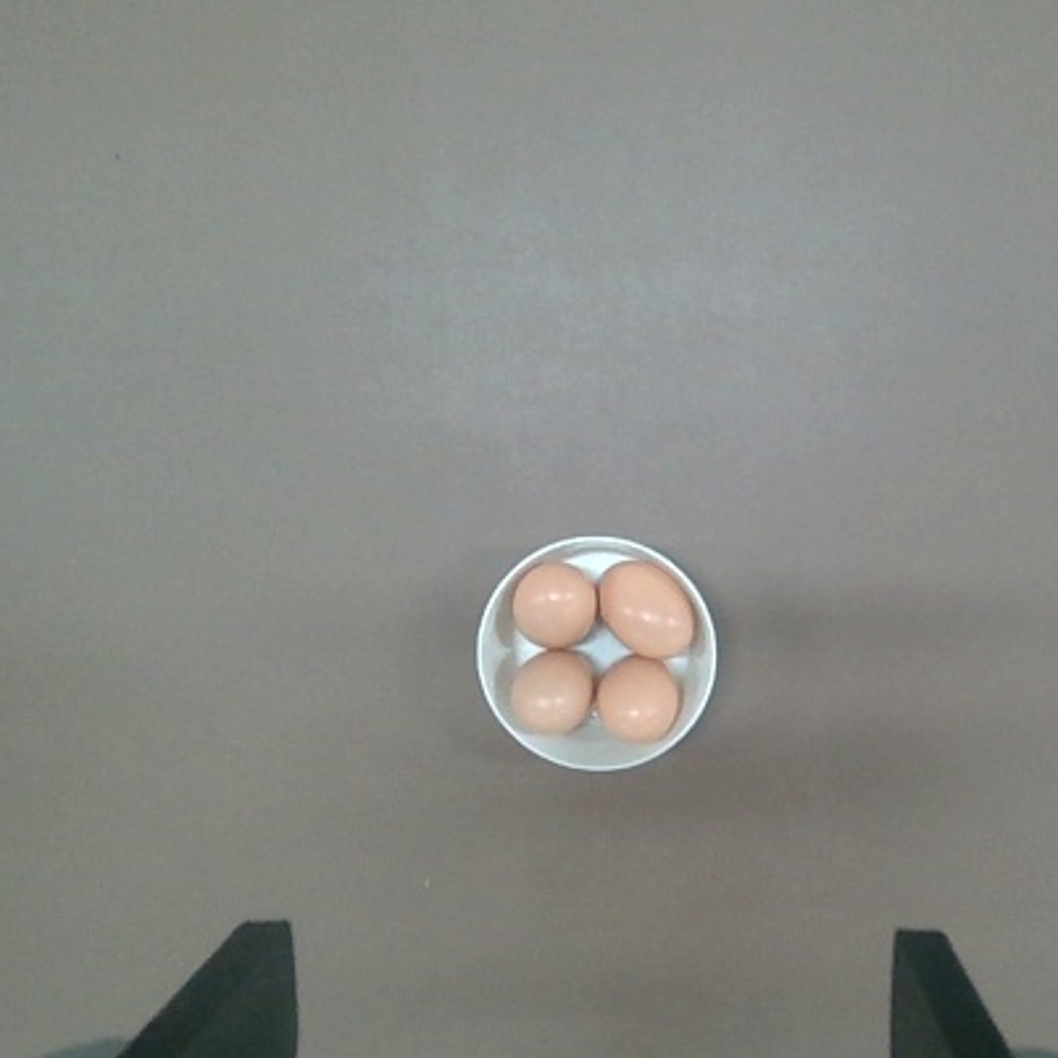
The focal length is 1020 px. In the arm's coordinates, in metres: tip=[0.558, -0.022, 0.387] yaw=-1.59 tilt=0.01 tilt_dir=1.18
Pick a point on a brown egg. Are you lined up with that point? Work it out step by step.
Brown egg: pixel (643, 604)
Spot straight below the gripper: (647, 625)
Offset right in the image ~ -0.002 m
Offset up in the image ~ 0.011 m
Image right, in the arm's axes = (cos(yaw), sin(yaw)) = (cos(-1.59), sin(-1.59)) = (-0.019, -1.000)
Image up, in the arm's axes = (-sin(yaw), cos(yaw)) = (1.000, -0.019)
Move = offset right * image right + offset up * image up = -0.002 * (-0.019, -1.000) + 0.011 * (1.000, -0.019) = (0.011, 0.002) m
Goal = tip + move = (0.558, -0.022) + (0.011, 0.002) = (0.569, -0.020) m
Length of the move = sqrt(0.011**2 + 0.002**2) = 0.011 m
Lined up (within 0.02 m)? 0.011 < 0.02, so yes
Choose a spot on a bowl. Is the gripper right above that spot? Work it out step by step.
Bowl: pixel (590, 748)
Spot straight below the gripper: (647, 625)
Offset right in the image ~ -0.030 m
Offset up in the image ~ -0.065 m
Image right, in the arm's axes = (cos(yaw), sin(yaw)) = (cos(-1.59), sin(-1.59)) = (-0.019, -1.000)
Image up, in the arm's axes = (-sin(yaw), cos(yaw)) = (1.000, -0.019)
Move = offset right * image right + offset up * image up = -0.030 * (-0.019, -1.000) + (-0.065) * (1.000, -0.019) = (-0.064, 0.031) m
Goal = tip + move = (0.558, -0.022) + (-0.064, 0.031) = (0.494, 0.009) m
Length of the move = sqrt((-0.064)**2 + 0.031**2) = 0.071 m
Lined up (within 0.02 m)? 0.071 >= 0.02, so no
